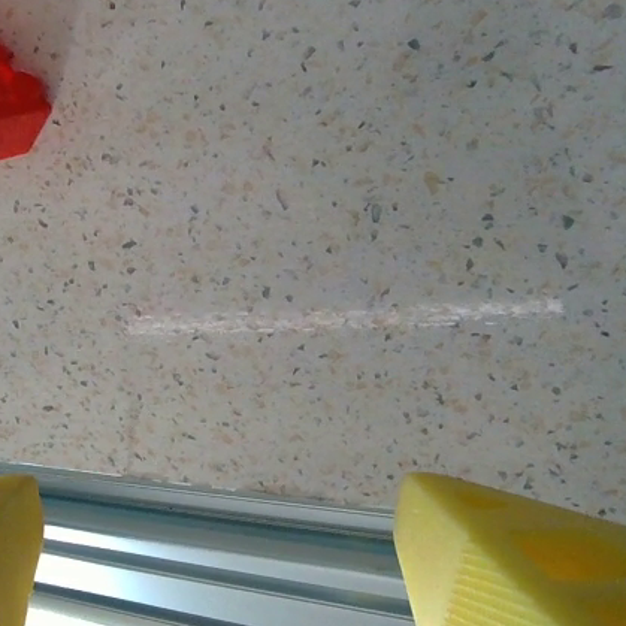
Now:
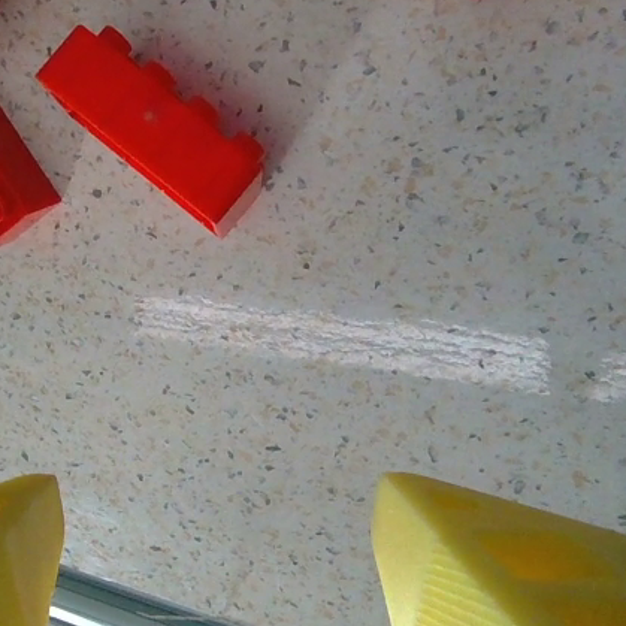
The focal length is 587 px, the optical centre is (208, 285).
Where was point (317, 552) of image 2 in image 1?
[199, 362]
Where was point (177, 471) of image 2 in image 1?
[47, 304]
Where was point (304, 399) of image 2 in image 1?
[145, 172]
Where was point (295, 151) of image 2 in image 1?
out of view
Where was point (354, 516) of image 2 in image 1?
[225, 304]
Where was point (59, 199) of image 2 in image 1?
out of view
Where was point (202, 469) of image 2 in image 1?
[70, 294]
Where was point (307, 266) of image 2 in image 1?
[113, 6]
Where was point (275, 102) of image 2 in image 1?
out of view
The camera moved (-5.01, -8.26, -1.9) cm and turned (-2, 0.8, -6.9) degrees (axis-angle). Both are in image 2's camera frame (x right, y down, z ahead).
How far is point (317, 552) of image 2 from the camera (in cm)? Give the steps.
In image 1: (199, 362)
Lens distortion: small
Without the rotation = (199, 362) rotated by (2, -0.8, 6.9) degrees = (183, 339)
Parallax in y = 339 - 552 = -213 px
Pixels from centre = 339 - 285 = 54 px
Depth = (focal length * move down - pixels from centre * move ahead) / parallax = (587 * (-8.26) - 54 * (-1.9)) / (-213) = (-4848.62 - (-102.6)) / (-213) = -4746.02 / (-213) = 22.3 cm
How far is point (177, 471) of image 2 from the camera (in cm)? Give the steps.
In image 1: (47, 304)
Lens distortion: small
Without the rotation = (47, 304) rotated by (2, -0.8, 6.9) degrees = (38, 264)
Parallax in y = 264 - 471 = -207 px
Pixels from centre = 264 - 285 = -21 px
Depth = (focal length * move down - pixels from centre * move ahead) / parallax = (587 * (-8.26) - (-21) * (-1.9)) / (-207) = (-4848.62 - 39.9) / (-207) = -4888.52 / (-207) = 23.6 cm
